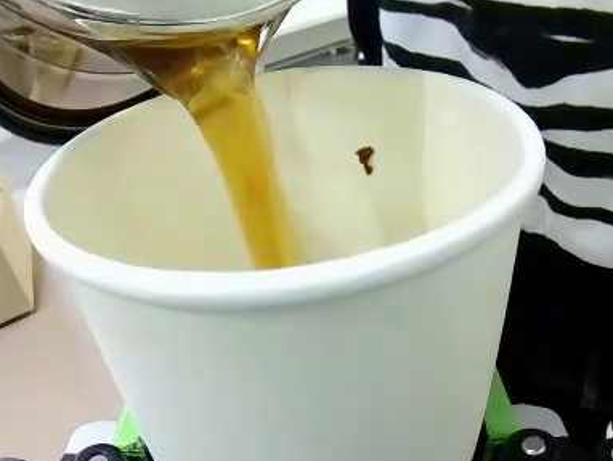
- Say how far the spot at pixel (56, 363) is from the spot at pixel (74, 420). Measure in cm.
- The distance is about 6.9 centimetres.
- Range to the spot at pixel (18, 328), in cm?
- Approximately 43.5 centimetres.
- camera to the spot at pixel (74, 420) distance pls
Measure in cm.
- Approximately 32.5 centimetres.
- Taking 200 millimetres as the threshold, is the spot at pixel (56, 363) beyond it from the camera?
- yep
